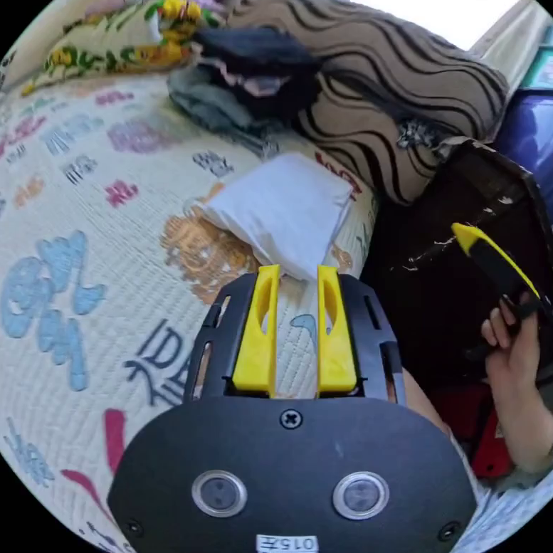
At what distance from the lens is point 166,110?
0.41m

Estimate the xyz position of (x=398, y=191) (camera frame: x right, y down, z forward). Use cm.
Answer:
(44.5, -30.8, 60.4)

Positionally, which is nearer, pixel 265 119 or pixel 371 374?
pixel 371 374

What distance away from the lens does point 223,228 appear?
0.29 meters

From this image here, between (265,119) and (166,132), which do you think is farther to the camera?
(265,119)

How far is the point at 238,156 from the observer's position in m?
0.41

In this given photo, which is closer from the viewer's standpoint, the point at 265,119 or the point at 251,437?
the point at 251,437

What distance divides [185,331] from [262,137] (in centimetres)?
50.5

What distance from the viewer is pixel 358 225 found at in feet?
1.61

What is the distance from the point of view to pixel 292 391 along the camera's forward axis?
9.29 inches

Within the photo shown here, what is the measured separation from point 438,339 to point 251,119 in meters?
0.75

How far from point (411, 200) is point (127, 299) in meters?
0.85

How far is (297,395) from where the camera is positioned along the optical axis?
235 mm

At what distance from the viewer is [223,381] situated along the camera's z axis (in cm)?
6.5

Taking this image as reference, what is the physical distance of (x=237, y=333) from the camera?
8.2 centimetres

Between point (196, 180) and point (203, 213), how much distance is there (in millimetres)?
84

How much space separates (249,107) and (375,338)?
0.59 m

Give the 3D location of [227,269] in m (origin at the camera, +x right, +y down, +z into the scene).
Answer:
(-0.069, -0.009, 0.276)

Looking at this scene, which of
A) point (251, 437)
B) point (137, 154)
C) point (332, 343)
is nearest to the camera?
point (251, 437)

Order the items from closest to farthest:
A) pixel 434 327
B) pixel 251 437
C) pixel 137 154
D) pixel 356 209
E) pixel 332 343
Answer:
pixel 251 437, pixel 332 343, pixel 137 154, pixel 434 327, pixel 356 209

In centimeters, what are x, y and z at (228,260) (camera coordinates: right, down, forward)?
(-6.9, -2.2, 28.3)

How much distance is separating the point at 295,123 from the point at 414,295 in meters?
0.70

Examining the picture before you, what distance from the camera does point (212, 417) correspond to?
5.0 centimetres
